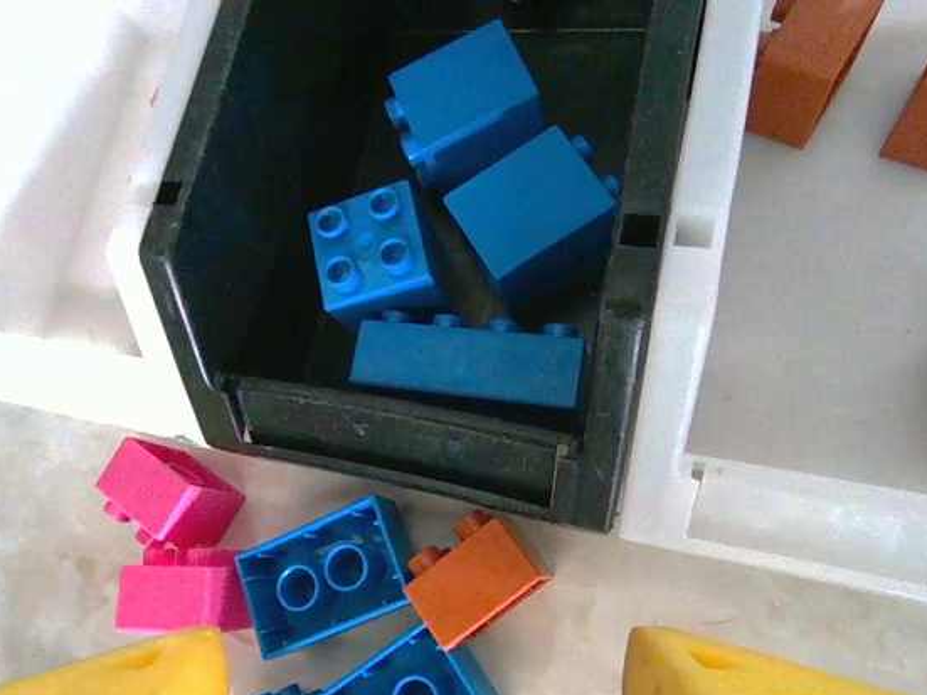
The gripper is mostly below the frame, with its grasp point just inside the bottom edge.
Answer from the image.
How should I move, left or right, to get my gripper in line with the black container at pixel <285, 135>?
left
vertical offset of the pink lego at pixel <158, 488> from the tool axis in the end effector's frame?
down by 3.6 centimeters
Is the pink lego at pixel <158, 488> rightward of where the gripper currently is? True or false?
false
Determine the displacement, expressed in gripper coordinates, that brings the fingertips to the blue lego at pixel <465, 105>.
right by 1.3 centimeters, up by 6.9 centimeters, forward by 14.9 centimeters
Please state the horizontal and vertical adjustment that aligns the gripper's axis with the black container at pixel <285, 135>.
left by 4.0 centimeters, up by 6.1 centimeters
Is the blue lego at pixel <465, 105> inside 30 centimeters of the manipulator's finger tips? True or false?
true
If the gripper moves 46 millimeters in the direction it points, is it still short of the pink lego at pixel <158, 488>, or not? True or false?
true
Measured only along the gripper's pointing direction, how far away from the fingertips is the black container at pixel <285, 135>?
about 13.9 centimeters
